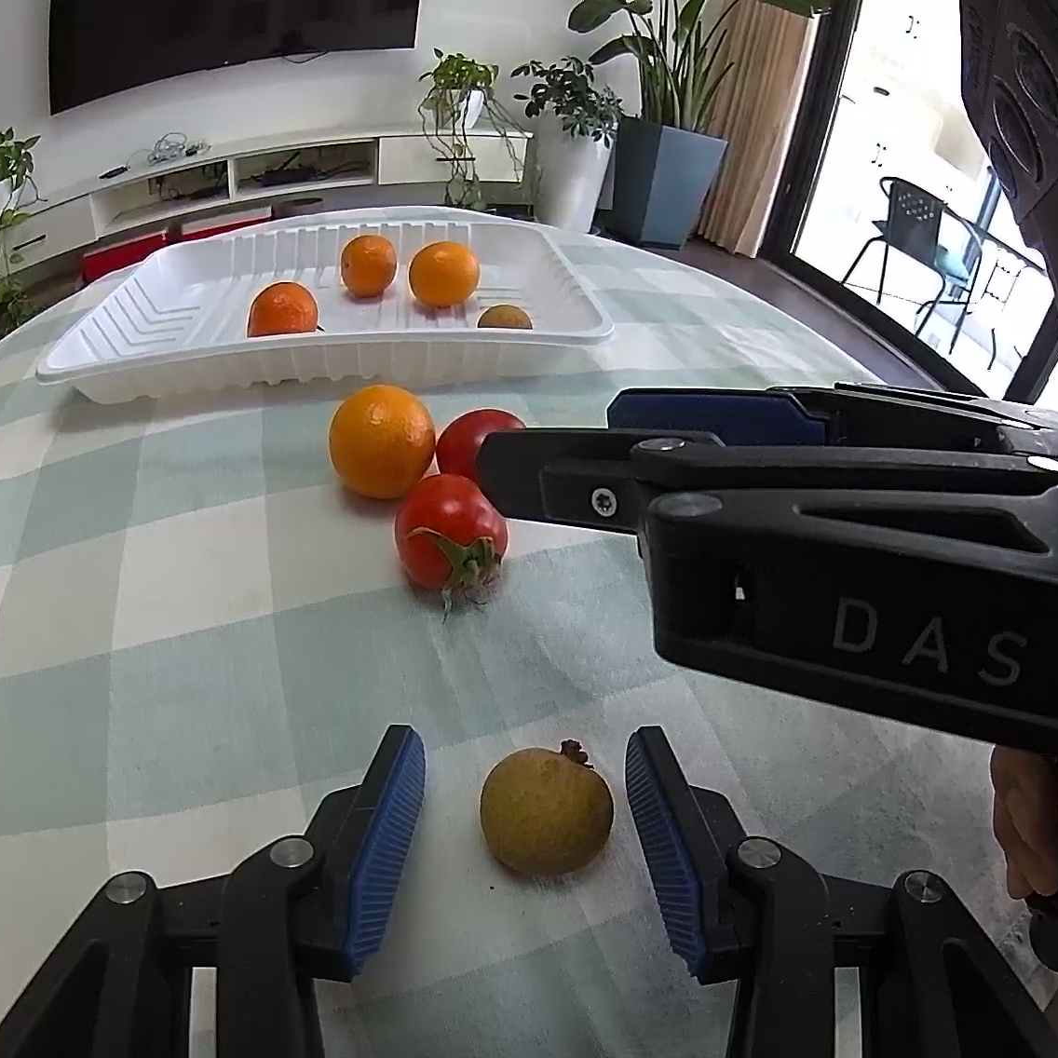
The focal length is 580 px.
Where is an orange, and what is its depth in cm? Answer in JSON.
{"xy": [383, 435], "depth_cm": 17.0}
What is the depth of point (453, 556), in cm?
15.1
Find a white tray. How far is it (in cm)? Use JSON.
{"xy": [170, 330], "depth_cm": 26.4}
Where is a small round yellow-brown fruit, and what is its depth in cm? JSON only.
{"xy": [543, 805], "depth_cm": 10.5}
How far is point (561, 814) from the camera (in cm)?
10.5
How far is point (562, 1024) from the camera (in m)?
0.096
